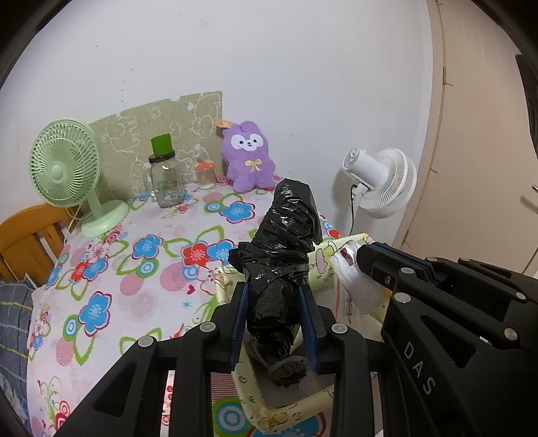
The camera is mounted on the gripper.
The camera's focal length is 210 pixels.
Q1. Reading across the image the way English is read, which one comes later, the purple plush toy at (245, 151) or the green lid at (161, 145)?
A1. the purple plush toy

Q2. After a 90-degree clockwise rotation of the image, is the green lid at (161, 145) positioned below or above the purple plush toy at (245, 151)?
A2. above

